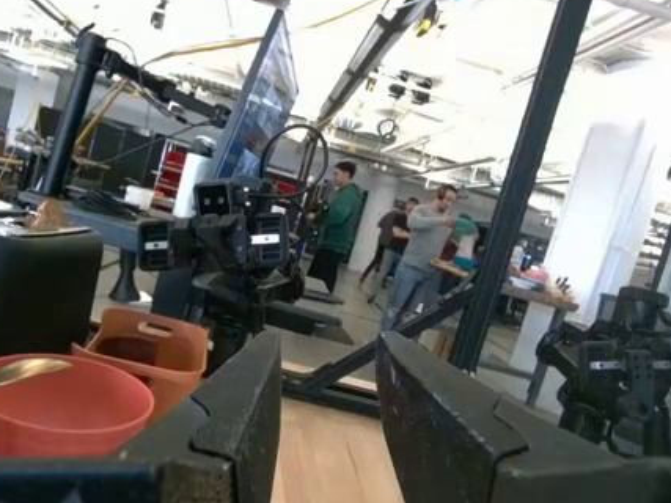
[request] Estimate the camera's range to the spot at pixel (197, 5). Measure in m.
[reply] 4.529 m
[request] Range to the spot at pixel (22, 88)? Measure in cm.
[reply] 460.0 cm
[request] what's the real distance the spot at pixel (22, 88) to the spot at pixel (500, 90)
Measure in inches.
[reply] 182.6 in
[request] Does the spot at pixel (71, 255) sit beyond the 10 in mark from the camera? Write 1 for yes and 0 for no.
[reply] 1
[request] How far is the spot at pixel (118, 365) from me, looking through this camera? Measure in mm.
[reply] 499 mm
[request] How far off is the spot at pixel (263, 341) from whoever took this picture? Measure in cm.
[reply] 9.9 cm
